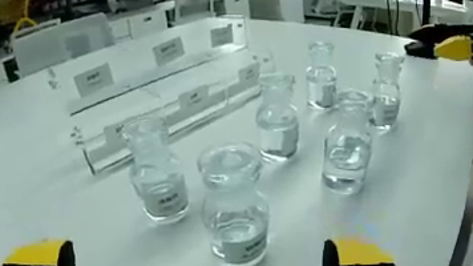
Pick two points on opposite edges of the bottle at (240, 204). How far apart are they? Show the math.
Real size ≈ 4.2 cm
Edges: (202, 210), (266, 201)
Size in pixels = √((266 − 202)² + (210 − 201)²) = 65 px
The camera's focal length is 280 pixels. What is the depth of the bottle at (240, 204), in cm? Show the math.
Distance = focal length × real size / size in pixels = 280 × 4.2 / 65 = 18.1 cm
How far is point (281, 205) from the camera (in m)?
0.236
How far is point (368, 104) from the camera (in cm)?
19.7
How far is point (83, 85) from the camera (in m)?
0.339
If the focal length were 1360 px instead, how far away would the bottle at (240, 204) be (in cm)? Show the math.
Distance = focal length × real size / size in pixels = 1360 × 4.2 / 65 = 87.9 cm
